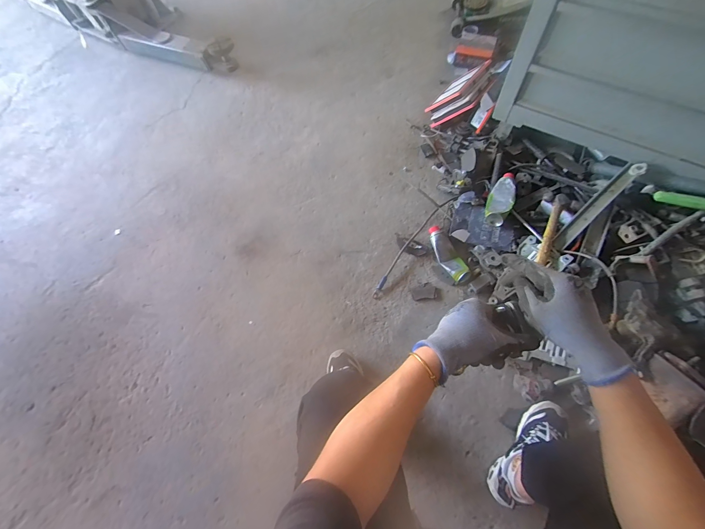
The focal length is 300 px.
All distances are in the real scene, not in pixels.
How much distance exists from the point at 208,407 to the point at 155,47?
1.713m

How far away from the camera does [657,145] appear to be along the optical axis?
0.862 meters

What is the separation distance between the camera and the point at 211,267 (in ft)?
3.536

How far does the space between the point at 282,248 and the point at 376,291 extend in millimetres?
377

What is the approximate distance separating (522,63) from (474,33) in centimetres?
62.8

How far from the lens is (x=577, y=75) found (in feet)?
3.042

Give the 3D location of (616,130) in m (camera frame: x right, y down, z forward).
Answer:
(0.798, -0.406, 0.917)

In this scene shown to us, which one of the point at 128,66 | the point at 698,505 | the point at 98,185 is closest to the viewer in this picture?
the point at 698,505

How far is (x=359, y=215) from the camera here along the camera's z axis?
111.1 cm

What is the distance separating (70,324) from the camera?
1043mm

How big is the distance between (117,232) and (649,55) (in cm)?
178.1

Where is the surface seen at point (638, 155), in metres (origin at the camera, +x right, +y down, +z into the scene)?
(0.863, -0.327, 0.912)

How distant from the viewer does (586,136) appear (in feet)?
3.233

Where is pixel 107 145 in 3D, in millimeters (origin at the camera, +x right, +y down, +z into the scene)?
(-1146, -558, 1415)

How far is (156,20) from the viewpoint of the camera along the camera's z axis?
1695 mm

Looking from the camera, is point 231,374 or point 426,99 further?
point 426,99

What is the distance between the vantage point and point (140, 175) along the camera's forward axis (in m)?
1.323

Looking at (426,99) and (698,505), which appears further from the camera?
(426,99)

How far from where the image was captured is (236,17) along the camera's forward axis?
1.716 metres

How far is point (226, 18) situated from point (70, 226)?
141.1 centimetres

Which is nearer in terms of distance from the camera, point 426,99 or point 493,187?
point 493,187

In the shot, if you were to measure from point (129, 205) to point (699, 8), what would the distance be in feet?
5.747

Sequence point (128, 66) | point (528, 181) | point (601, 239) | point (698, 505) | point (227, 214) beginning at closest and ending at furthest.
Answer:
point (698, 505), point (601, 239), point (528, 181), point (227, 214), point (128, 66)
